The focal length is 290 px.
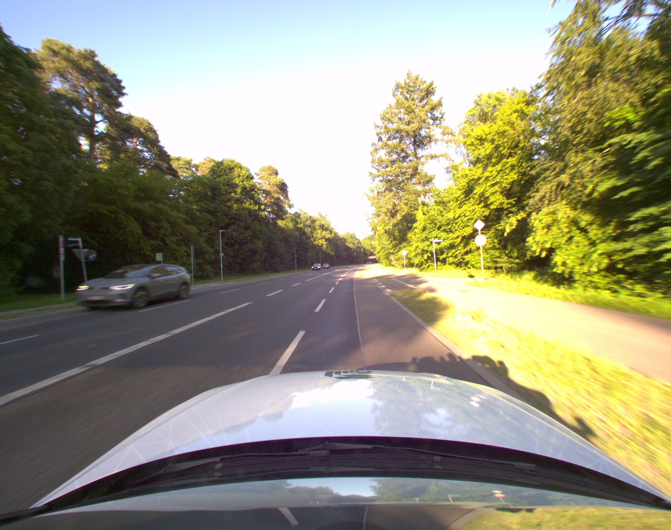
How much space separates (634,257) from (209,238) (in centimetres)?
3863

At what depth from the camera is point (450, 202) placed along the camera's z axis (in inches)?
1237

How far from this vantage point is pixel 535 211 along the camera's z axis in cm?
1249

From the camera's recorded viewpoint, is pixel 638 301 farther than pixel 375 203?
No

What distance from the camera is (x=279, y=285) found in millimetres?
19964

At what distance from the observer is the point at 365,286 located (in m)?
18.9

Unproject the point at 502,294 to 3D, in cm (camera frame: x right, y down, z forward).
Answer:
(691, 120, 1175)

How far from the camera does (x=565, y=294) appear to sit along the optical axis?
31.8 feet

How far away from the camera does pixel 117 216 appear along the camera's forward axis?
22.0 metres

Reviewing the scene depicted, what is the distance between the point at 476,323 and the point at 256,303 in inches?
312

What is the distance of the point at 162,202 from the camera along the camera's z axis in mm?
28203

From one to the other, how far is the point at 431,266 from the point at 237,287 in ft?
72.3

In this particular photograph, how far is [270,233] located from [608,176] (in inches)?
1902

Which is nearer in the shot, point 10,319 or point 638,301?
point 638,301

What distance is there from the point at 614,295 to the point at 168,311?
47.4ft

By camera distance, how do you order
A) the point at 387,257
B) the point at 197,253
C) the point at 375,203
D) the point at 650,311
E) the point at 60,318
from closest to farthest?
the point at 650,311 < the point at 60,318 < the point at 197,253 < the point at 375,203 < the point at 387,257

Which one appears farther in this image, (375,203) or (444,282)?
(375,203)

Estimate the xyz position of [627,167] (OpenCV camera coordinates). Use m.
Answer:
(10.62, -3.50, 10.09)

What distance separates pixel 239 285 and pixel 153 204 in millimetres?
11599

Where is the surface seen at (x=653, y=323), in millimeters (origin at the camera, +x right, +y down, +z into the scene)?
(6782, 1242, 5947)

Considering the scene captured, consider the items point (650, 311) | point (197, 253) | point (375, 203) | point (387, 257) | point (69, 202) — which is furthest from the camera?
point (387, 257)

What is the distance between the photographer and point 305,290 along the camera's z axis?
1629cm

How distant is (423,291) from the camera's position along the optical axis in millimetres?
13704
